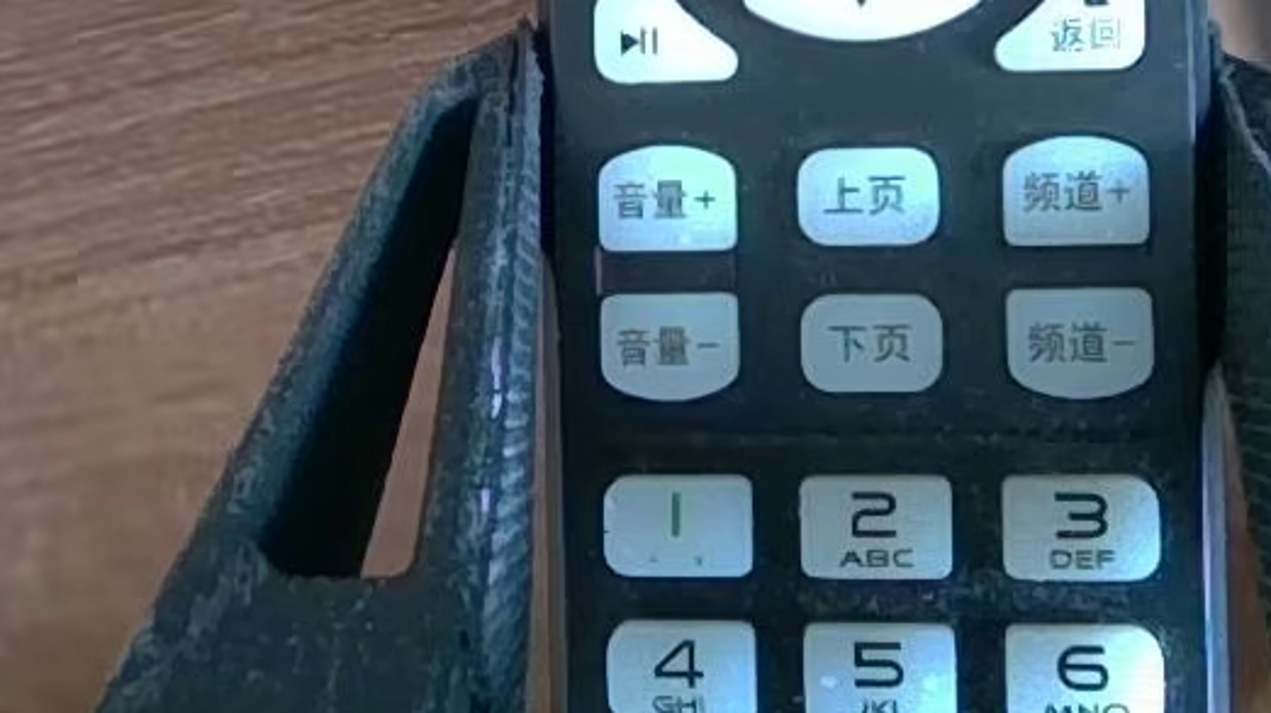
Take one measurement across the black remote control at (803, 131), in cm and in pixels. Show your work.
Physical size ≈ 4.1 cm
Opposite edges: (553, 137), (1196, 124)
Apparent size = √((1196 - 553)² + (137 - 124)²) = 643 px
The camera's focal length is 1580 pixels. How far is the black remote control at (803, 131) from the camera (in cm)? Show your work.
Distance from the camera = focal length · physical size / apparent size = 1580 · 4.1 / 643 = 10.1 cm
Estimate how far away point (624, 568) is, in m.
0.103
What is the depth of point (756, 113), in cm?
10.3
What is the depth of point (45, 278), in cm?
30.6
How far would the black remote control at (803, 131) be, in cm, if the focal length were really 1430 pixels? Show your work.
Distance from the camera = focal length · physical size / apparent size = 1430 · 4.1 / 643 = 9.1 cm
